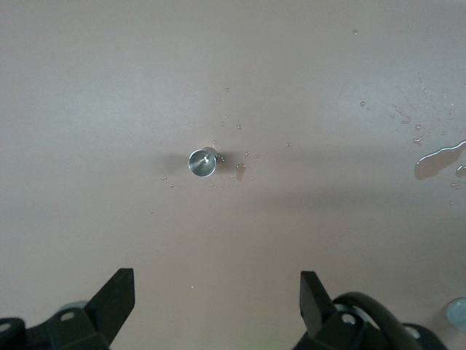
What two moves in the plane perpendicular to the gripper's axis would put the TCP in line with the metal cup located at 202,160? 5.0 centimeters left, 6.4 centimeters up.
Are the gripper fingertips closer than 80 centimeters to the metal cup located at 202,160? Yes.
